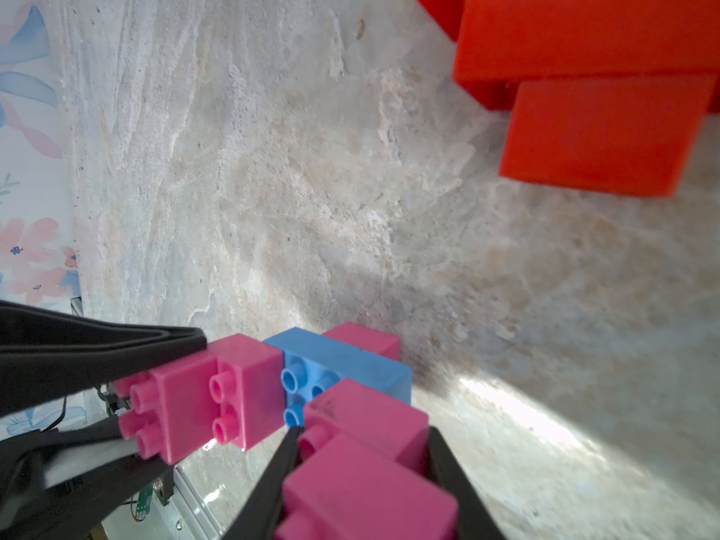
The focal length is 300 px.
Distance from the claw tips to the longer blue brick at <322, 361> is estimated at 3cm.
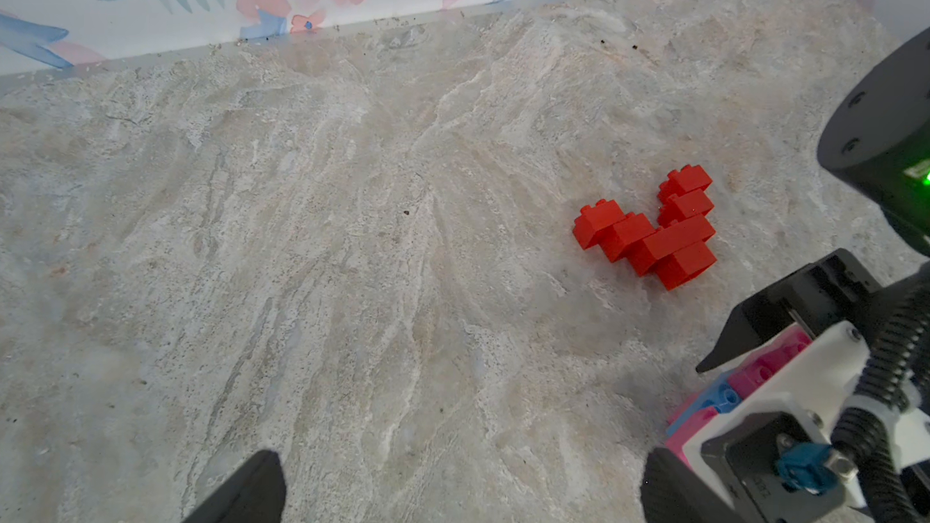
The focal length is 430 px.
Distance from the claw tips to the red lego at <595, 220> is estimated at 28cm.
